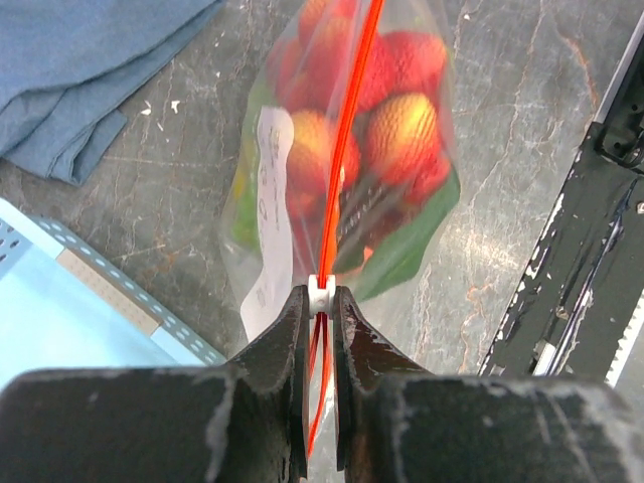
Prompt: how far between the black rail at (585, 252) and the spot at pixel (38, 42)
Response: Approximately 501 millimetres.

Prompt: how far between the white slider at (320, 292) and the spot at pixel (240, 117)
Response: Approximately 255 millimetres.

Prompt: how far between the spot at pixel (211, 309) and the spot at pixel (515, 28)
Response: Approximately 379 millimetres.

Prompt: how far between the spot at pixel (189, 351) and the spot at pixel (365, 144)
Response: Approximately 182 millimetres.

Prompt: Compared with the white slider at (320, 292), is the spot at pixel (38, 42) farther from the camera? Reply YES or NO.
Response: YES.

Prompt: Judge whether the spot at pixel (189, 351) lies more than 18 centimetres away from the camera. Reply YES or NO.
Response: YES.

